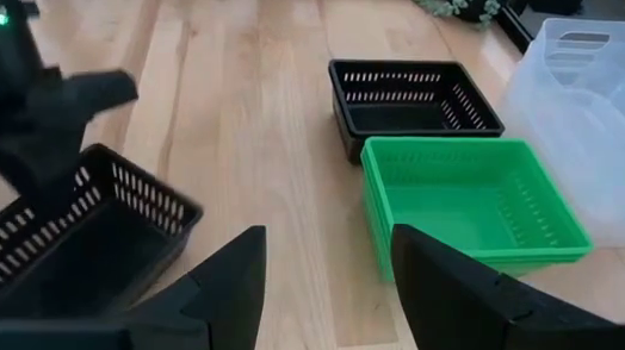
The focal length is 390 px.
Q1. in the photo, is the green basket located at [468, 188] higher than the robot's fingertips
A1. Yes

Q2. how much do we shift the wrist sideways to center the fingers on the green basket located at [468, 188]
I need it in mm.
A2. right by 162

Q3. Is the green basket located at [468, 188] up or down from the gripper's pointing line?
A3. down

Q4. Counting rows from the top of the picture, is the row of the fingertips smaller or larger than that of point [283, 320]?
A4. Smaller

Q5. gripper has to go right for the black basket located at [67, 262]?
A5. No

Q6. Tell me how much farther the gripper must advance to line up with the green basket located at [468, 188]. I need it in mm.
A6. 251

